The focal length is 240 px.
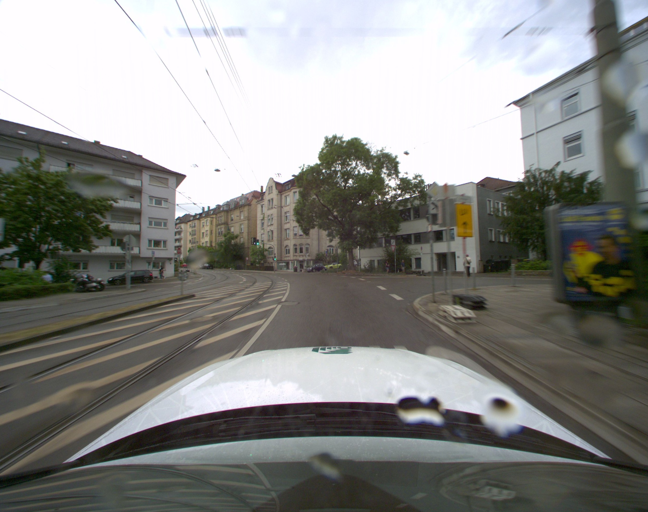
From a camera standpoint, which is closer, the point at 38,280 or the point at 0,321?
the point at 0,321

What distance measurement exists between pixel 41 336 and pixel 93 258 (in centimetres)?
3207

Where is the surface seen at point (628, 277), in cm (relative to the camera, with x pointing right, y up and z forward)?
(543, -42, 439)

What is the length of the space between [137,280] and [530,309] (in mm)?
35103

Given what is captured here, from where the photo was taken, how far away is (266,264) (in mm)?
56332

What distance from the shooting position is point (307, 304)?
8.36m

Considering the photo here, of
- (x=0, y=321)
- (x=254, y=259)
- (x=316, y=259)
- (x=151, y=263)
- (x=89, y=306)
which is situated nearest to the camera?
(x=0, y=321)

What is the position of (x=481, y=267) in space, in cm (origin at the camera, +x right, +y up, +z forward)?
(1641, -138, 2602)

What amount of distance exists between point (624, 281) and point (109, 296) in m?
19.4

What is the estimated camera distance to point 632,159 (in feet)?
15.1

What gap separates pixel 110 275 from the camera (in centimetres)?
2935

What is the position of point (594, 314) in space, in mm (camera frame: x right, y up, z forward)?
(4780, -1065, 4355)

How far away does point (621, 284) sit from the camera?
4413mm

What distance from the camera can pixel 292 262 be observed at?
50.3 metres

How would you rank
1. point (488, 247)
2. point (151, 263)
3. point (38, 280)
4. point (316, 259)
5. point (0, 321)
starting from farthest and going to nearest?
1. point (316, 259)
2. point (151, 263)
3. point (488, 247)
4. point (38, 280)
5. point (0, 321)

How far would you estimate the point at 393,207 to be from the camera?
3369 centimetres

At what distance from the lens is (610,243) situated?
176 inches

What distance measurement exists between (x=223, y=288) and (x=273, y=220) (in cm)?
4070

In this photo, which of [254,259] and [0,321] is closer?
[0,321]

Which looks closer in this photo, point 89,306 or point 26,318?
point 26,318

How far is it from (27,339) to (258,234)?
58.7m

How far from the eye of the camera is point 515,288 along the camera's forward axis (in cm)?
954

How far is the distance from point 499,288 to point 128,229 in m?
37.1
